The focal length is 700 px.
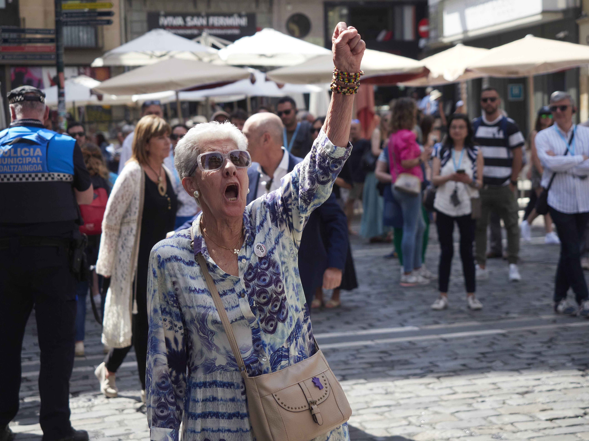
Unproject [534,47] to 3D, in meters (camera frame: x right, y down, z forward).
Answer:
(3.50, -2.53, 10.29)

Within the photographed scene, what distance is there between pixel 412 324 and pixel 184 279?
528cm

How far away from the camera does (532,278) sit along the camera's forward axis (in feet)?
30.8

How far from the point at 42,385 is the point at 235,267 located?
2.58m

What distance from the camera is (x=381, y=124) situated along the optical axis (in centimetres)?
1295

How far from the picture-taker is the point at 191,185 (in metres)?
2.63

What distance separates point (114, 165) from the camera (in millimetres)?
14281

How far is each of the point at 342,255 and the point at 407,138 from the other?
4.92 metres

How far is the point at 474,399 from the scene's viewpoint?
514 centimetres

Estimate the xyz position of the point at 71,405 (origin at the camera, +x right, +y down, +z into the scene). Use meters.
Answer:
(-1.70, 1.41, 5.38)

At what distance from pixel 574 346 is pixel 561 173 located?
6.64ft

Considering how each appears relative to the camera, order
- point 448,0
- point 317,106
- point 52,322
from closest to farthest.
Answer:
point 52,322 → point 317,106 → point 448,0

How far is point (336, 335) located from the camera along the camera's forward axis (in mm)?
7105

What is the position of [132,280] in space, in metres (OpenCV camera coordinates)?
(-1.21, 0.45, 5.25)

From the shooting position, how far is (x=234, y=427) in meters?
2.41

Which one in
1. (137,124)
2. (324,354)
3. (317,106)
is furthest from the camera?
(317,106)

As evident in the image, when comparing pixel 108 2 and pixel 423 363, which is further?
pixel 108 2

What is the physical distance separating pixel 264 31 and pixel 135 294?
8359 millimetres

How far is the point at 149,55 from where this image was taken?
39.8 ft

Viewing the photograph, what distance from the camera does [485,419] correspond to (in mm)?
4762

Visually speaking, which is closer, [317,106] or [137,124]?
[137,124]

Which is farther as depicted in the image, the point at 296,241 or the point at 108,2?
the point at 108,2

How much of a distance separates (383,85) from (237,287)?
47.0 feet
